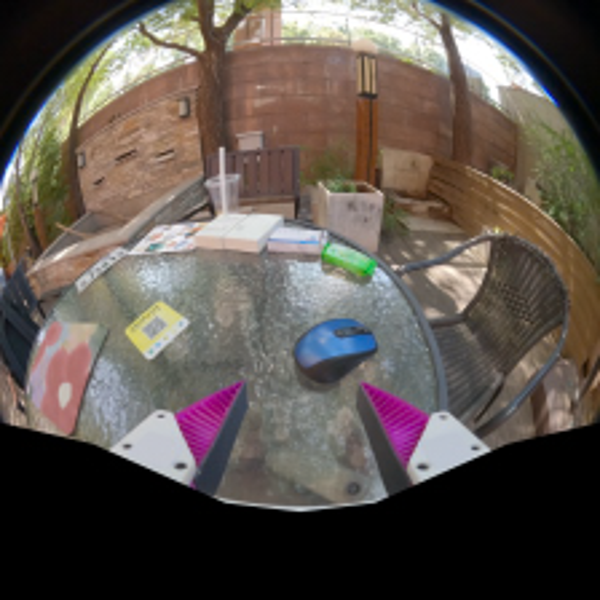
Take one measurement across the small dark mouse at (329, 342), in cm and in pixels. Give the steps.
Real span ≈ 5.5 cm
Edge pixels: (317, 327), (350, 370)
Apparent span = √((350 - 317)² + (370 - 327)²) = 54 px
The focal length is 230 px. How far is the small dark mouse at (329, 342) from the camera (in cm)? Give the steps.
Distance from the camera = focal length · real span / apparent span = 230 · 5.5 / 54 = 23.4 cm
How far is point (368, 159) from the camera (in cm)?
175.8
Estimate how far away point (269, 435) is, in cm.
18.5
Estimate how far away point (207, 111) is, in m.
1.965
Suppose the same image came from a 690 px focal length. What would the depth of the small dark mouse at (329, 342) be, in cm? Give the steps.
Distance from the camera = focal length · real span / apparent span = 690 · 5.5 / 54 = 70.3 cm
